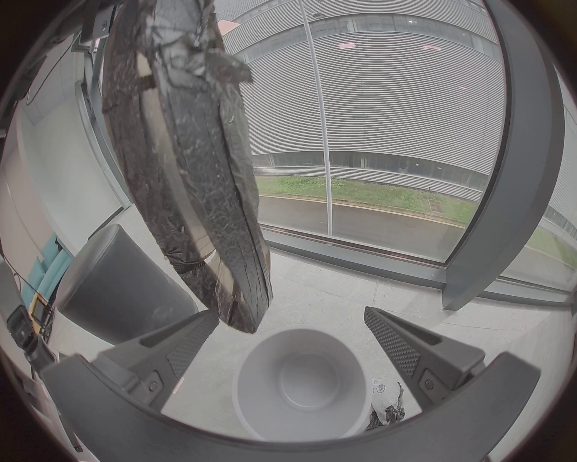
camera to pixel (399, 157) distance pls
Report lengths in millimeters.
That's 324 mm.

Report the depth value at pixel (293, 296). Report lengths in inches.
Roughly 21.2 in from the viewpoint.

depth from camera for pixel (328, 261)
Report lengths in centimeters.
59.5 cm.

